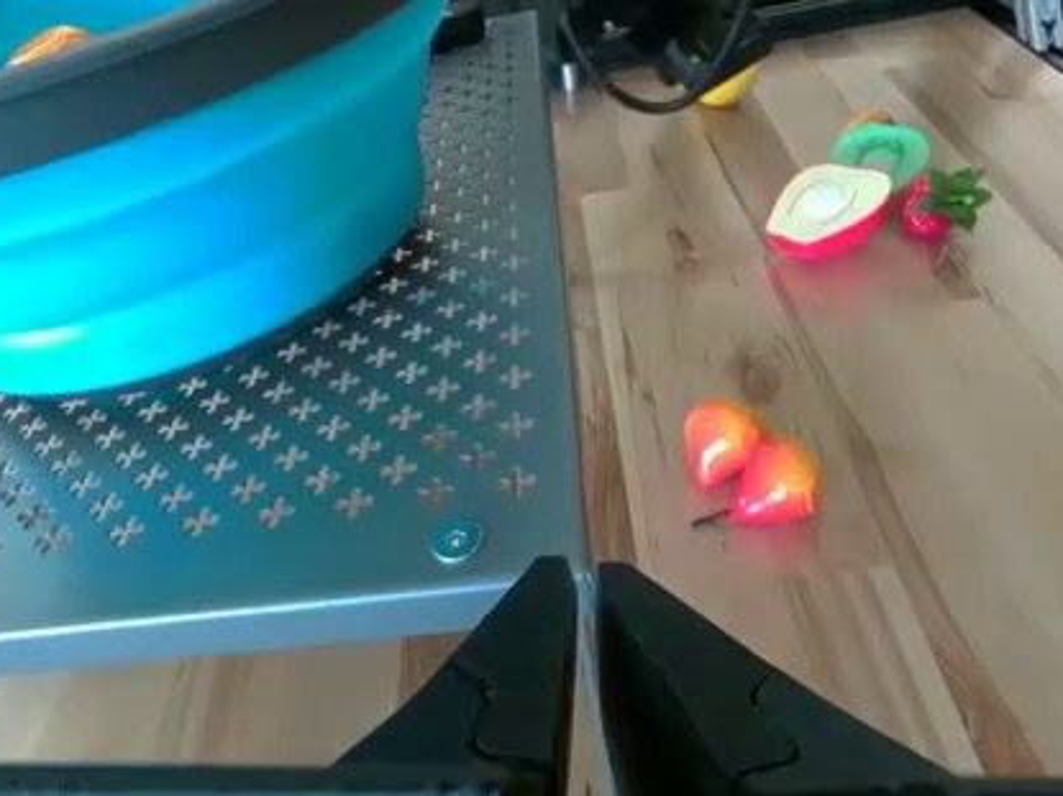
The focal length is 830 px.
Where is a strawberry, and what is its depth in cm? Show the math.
Location: (946, 195)
Endpoints: (947, 175), (947, 239)
Apparent span = 239 - 175 = 64 px
Real span ≈ 3.2 cm
Depth = focal length * real span / apparent span = 830 * 3.2 / 64 = 41.5 cm
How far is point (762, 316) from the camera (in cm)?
40.4
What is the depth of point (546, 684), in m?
0.072
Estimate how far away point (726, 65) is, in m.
0.483
